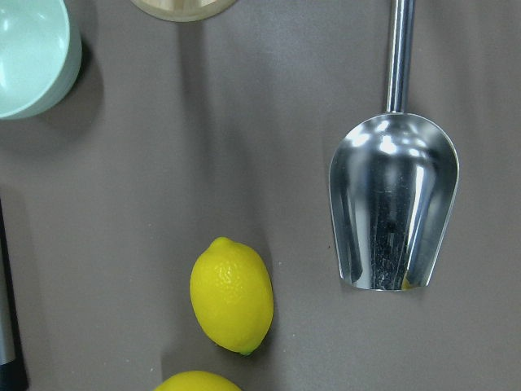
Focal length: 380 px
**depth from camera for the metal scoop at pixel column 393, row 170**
That's 29.5 centimetres.

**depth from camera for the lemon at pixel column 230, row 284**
That's 28.2 centimetres.

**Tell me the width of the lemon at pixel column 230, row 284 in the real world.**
Just about 7.2 centimetres.

